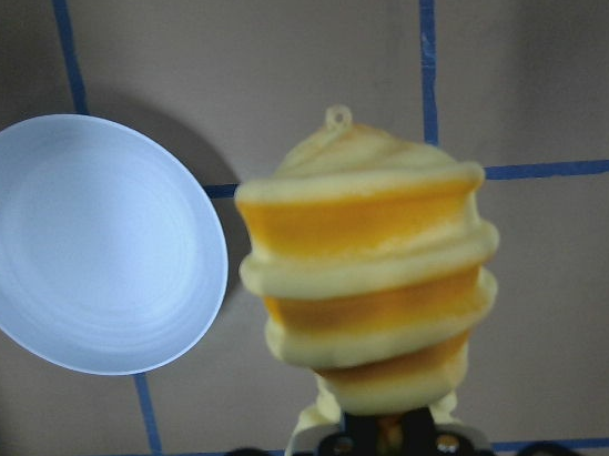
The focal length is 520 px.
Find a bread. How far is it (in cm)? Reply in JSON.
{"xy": [368, 284], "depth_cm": 9.9}
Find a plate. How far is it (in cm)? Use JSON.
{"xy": [95, 245], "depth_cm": 39.3}
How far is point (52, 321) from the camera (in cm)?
40.5
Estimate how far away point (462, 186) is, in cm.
10.5
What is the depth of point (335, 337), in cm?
10.4
